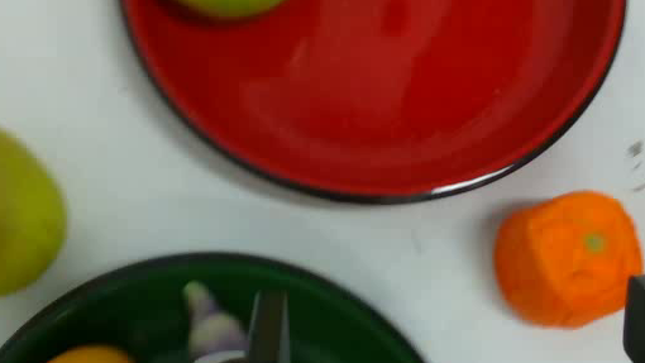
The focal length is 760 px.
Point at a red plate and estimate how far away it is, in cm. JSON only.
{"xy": [440, 44], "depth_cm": 39.7}
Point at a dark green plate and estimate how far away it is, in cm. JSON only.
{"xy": [348, 350], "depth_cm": 35.1}
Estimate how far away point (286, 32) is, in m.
0.40
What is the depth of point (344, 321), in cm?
34.9
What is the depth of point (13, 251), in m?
0.33
